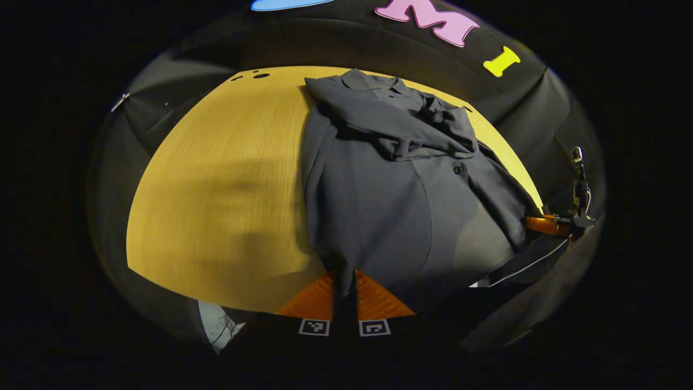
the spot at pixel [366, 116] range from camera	0.236 m
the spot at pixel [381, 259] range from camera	0.163 m
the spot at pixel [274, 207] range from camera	0.181 m
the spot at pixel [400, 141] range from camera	0.233 m
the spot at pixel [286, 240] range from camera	0.166 m
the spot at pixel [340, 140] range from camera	0.237 m
